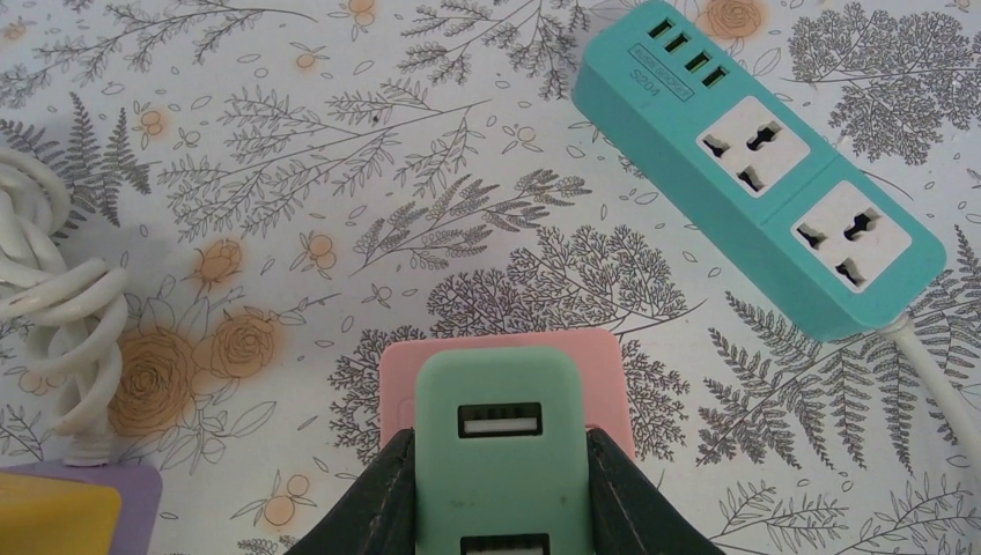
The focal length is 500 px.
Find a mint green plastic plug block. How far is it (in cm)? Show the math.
Position in the image: (502, 463)
Endpoints: (415, 452), (585, 450)
Span in pixels = √((585 - 415)² + (452 - 450)²) = 170 px
Actual span ≈ 2.5 cm
Depth = focal length × actual span / span in pixels = 500 × 2.5 / 170 = 7.4 cm
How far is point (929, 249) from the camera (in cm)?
18.5
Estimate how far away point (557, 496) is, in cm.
7.2
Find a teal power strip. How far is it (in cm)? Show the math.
Position in the image: (835, 253)
Endpoints: (602, 32), (900, 313)
Span in pixels = √((900 - 602)² + (313 - 32)²) = 410 px
Actual span ≈ 15.8 cm
Depth = focal length × actual span / span in pixels = 500 × 15.8 / 410 = 19.3 cm
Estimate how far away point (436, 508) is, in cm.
7.2
